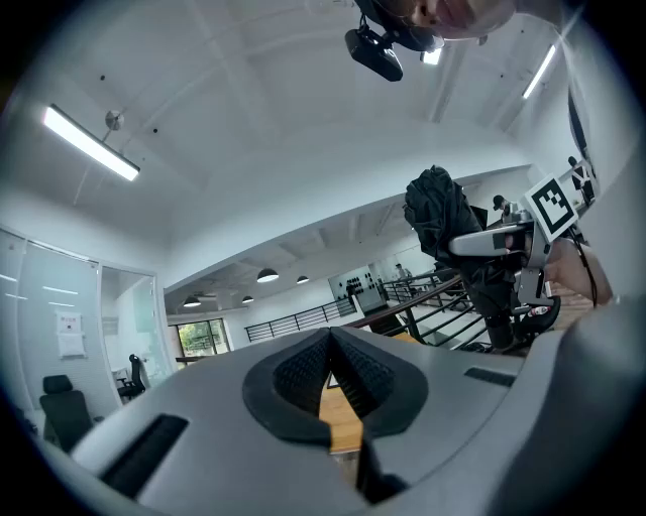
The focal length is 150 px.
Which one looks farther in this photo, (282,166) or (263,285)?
(263,285)

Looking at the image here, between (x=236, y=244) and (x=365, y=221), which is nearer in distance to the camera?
(x=236, y=244)

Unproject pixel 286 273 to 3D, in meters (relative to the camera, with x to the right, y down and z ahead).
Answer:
(-1.743, 0.683, 6.546)

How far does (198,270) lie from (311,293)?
520.8 cm

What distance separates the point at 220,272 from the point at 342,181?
5179 mm

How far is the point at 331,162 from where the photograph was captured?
169.8cm

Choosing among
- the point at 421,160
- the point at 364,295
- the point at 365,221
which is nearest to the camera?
the point at 421,160

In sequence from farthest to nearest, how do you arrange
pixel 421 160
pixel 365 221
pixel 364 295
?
pixel 364 295, pixel 365 221, pixel 421 160

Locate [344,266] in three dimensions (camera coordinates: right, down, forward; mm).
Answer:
(840, 380, 6775)

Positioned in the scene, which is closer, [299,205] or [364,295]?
[299,205]

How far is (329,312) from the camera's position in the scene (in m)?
6.506

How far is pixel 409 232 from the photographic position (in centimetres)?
691.0

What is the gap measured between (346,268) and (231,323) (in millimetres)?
5610

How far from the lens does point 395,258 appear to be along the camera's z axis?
22.668ft

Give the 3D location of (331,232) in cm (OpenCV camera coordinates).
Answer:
(20.3, -93.1, 542.3)

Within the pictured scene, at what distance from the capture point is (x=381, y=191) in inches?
61.75

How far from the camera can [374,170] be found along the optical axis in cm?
162.4

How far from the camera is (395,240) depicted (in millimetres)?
6922

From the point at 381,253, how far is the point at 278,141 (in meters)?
6.200

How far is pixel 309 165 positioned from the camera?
1.724m

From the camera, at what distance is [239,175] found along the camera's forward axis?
6.075 ft

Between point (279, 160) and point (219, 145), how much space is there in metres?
0.821

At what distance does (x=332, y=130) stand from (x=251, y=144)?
1109 millimetres
